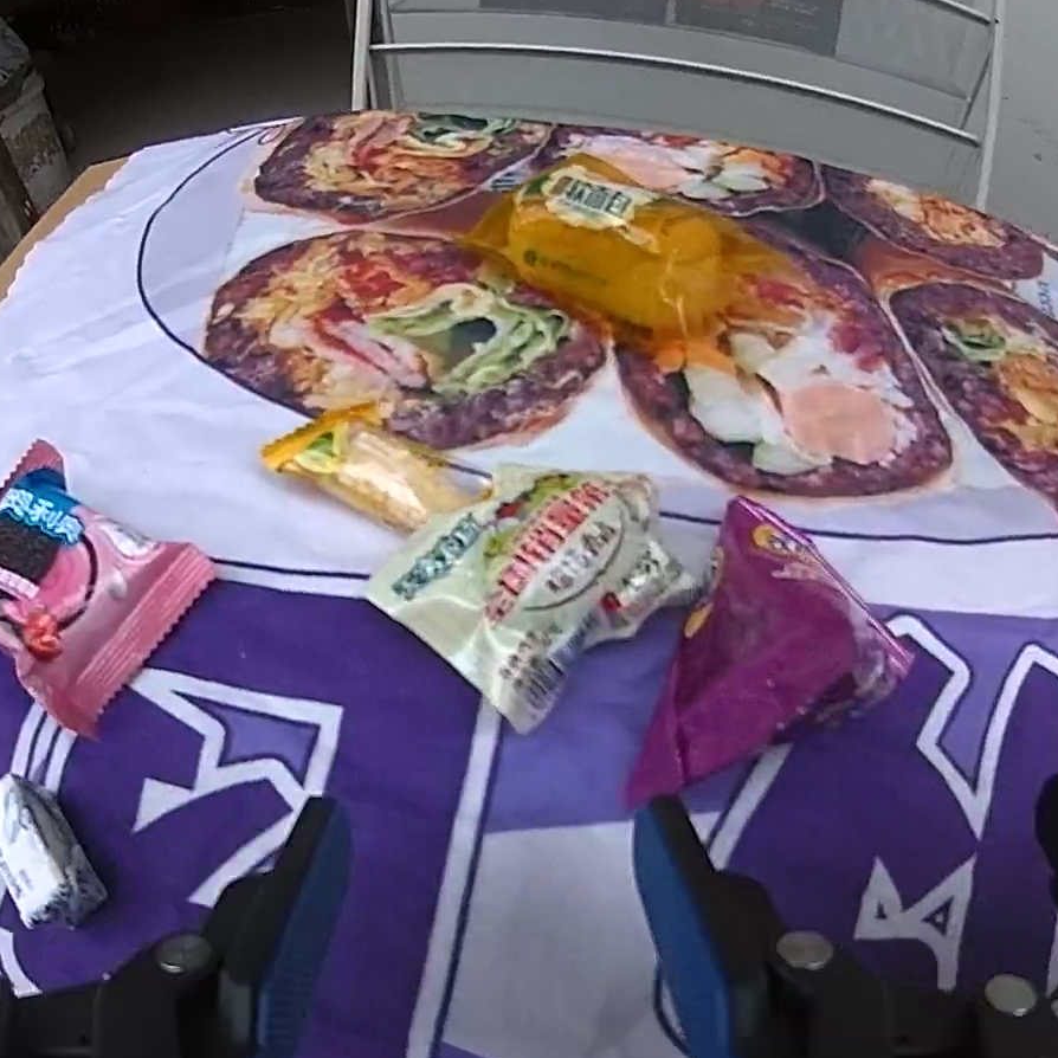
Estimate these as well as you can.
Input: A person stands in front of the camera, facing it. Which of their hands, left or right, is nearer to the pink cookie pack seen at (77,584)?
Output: right
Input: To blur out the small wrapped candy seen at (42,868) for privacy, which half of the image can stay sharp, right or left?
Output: right
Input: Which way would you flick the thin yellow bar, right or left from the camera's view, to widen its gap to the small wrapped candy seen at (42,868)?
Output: right
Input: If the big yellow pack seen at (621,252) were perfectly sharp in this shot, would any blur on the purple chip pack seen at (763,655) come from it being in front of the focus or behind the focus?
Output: in front of the focus
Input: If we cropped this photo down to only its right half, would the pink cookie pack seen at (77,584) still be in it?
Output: no
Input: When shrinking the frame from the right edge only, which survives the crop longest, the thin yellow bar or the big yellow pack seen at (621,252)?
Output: the thin yellow bar
